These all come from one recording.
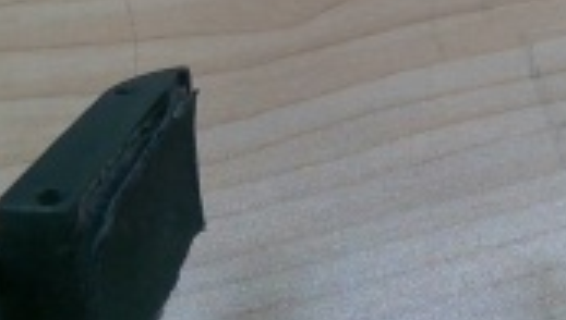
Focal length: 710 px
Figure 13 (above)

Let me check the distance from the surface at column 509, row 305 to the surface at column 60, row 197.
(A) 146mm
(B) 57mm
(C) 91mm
(C) 91mm
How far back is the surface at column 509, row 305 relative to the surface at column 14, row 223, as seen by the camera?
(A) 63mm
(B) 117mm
(A) 63mm
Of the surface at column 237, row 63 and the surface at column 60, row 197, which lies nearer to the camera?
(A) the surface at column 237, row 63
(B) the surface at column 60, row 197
(B) the surface at column 60, row 197
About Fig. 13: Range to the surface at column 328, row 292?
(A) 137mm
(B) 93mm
(A) 137mm
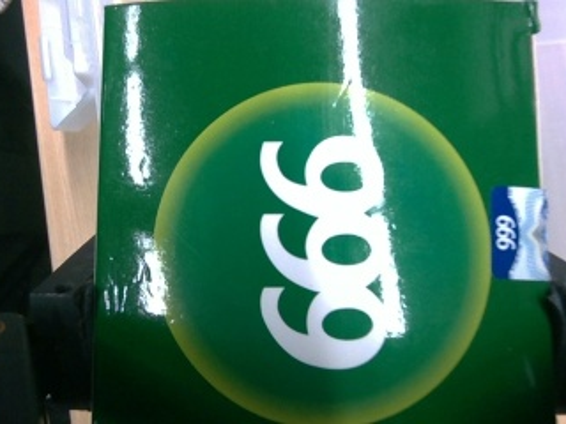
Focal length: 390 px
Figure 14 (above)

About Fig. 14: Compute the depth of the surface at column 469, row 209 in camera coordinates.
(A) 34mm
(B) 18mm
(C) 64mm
(C) 64mm
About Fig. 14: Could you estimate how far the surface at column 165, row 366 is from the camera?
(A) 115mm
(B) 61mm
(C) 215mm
(B) 61mm
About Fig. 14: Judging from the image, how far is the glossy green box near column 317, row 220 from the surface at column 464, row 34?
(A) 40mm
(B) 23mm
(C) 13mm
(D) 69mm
(A) 40mm
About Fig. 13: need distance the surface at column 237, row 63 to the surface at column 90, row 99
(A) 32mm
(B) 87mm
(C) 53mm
(A) 32mm
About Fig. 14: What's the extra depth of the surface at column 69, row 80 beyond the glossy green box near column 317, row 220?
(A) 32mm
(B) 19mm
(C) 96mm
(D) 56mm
(C) 96mm
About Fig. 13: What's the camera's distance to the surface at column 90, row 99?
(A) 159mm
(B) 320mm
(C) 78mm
(A) 159mm
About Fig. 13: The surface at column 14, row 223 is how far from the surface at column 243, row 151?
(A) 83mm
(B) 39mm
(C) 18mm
(A) 83mm
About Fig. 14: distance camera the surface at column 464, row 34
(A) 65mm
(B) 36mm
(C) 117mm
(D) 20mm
(A) 65mm
